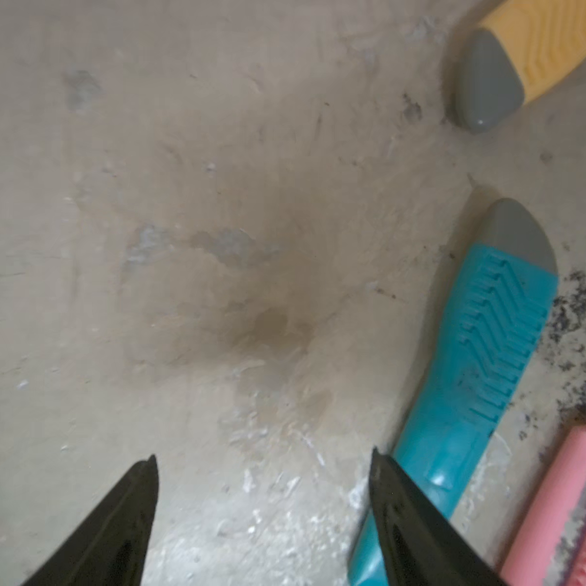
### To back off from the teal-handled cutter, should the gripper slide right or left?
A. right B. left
B

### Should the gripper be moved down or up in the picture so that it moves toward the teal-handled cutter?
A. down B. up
B

